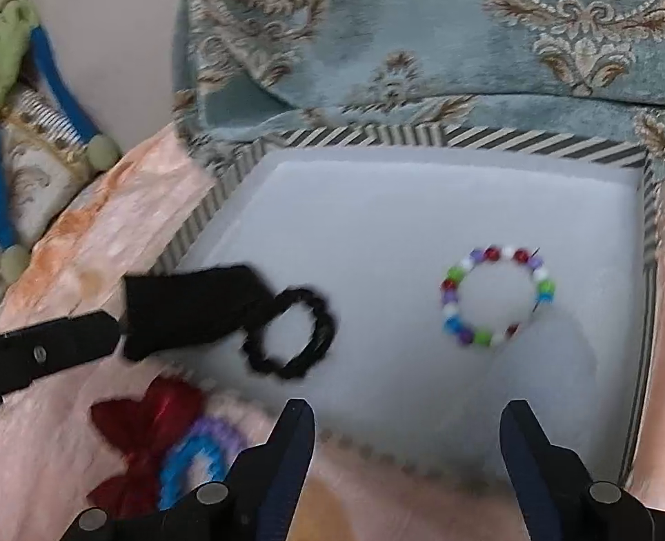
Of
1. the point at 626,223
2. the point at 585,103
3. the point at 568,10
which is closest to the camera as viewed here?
the point at 626,223

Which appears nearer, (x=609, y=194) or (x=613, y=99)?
(x=609, y=194)

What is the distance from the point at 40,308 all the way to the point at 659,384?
1.955 ft

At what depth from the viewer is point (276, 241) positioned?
0.33 m

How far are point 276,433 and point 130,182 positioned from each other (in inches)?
20.79

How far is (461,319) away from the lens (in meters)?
0.23

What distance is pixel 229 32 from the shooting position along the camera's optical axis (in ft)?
1.29

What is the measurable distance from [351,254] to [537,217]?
127 millimetres

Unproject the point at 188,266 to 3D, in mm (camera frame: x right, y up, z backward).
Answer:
(-121, 5, -344)

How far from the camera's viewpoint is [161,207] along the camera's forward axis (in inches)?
18.17

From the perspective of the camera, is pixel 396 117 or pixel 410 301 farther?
pixel 396 117

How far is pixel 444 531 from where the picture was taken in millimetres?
158

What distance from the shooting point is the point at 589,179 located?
0.25 meters

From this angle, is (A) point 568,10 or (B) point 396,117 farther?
(B) point 396,117

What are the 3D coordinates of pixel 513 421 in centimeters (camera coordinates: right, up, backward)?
(4.6, -3.9, -9.7)

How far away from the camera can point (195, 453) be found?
23.1 centimetres

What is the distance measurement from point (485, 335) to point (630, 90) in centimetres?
24.0

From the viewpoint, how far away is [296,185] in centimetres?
37.2

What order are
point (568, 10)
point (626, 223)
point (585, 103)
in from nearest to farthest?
point (626, 223) < point (568, 10) < point (585, 103)

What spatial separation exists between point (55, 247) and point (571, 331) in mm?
610

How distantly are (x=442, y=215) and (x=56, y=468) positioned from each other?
0.36 m

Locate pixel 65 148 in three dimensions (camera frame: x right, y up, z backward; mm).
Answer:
(-543, 248, -707)

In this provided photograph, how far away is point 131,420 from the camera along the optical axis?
9.31 inches
